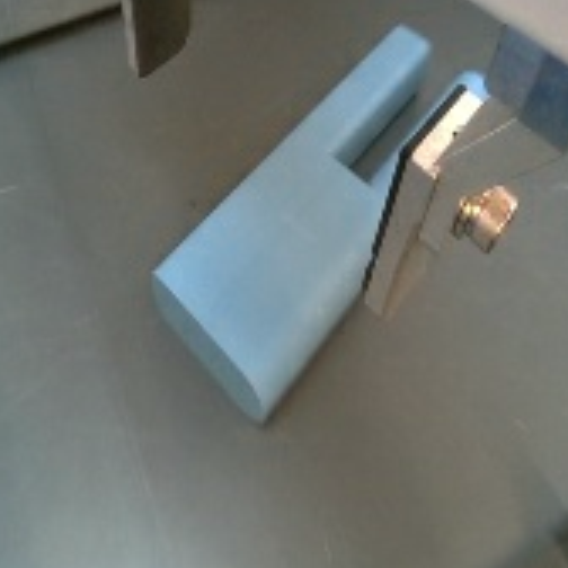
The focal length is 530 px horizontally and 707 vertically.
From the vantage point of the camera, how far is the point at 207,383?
181 millimetres

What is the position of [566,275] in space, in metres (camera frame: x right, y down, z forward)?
(0.107, -0.003, 0.213)

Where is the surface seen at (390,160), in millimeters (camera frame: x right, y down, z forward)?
(43, -38, 220)

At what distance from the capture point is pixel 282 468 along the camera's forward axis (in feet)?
0.556

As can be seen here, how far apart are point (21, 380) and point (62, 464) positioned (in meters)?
0.029

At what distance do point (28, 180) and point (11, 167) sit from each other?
11mm

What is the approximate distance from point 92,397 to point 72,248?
0.168 ft

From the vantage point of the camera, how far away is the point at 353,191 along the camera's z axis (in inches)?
7.80

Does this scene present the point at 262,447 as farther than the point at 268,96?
No

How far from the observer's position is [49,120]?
234 millimetres

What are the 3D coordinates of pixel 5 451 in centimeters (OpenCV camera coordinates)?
(-9.0, 4.1, 16.4)

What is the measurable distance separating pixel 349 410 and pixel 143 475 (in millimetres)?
69

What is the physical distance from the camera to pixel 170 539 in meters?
0.157

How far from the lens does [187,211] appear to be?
0.214m

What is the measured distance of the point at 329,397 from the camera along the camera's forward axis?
0.182 m

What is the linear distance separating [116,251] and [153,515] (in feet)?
0.263

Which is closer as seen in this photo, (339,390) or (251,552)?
(251,552)

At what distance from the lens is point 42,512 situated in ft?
0.514

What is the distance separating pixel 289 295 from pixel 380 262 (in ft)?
0.165

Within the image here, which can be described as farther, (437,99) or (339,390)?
(437,99)

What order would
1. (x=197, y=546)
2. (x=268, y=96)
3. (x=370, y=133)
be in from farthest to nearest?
(x=268, y=96)
(x=370, y=133)
(x=197, y=546)

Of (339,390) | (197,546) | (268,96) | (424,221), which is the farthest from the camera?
(268,96)

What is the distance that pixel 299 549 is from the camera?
15.9 centimetres
